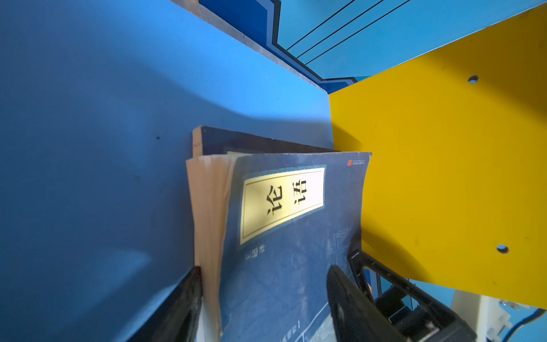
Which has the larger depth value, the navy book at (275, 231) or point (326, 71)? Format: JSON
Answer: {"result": "point (326, 71)"}
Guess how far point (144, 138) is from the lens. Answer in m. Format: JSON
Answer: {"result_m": 0.097}
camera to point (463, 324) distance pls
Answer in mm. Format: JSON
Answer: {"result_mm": 138}
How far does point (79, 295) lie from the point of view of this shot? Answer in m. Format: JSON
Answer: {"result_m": 0.075}
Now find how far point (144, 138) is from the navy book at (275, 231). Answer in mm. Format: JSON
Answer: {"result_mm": 84}
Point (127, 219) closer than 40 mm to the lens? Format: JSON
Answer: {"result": false}
